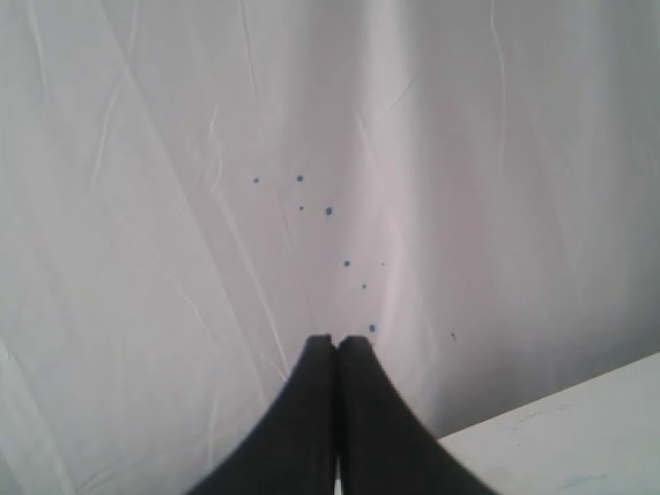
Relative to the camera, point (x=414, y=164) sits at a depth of 77.8 centimetres.
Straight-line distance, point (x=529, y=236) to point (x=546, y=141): 14.1 centimetres.
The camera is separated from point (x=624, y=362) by 94.3 centimetres.
